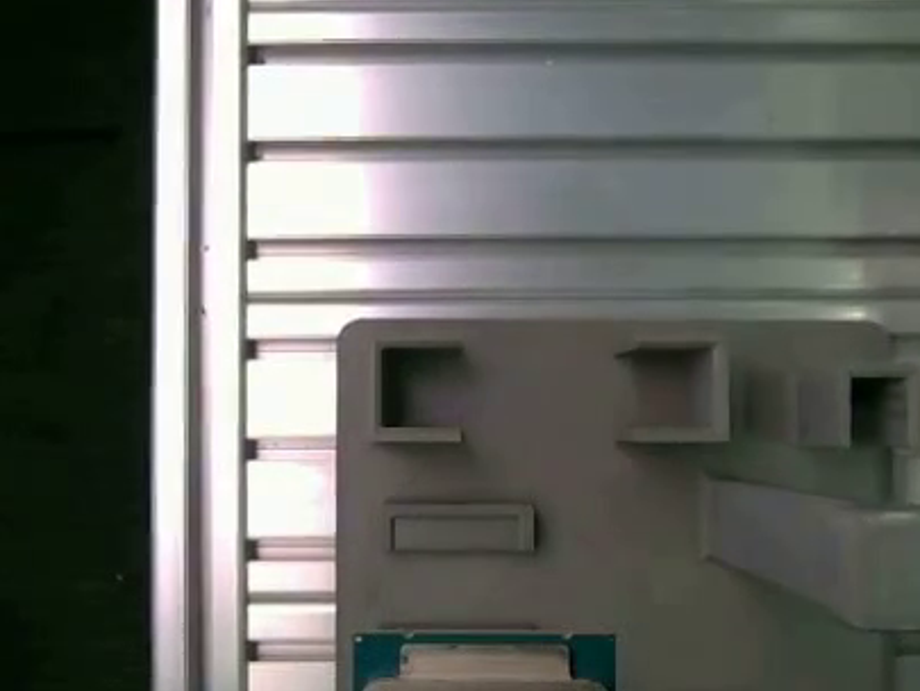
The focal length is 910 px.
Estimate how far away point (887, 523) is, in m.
0.213
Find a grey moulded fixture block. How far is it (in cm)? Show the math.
Pixel: (882, 567)
Edge pixels: (824, 607), (839, 501)
Span in the image = √((839 - 824)² + (607 - 501)²) = 107 px
Actual span ≈ 2.7 cm
Depth = focal length × actual span / span in the image = 910 × 2.7 / 107 = 23.0 cm
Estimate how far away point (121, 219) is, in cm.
119.3
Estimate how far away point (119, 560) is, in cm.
117.0
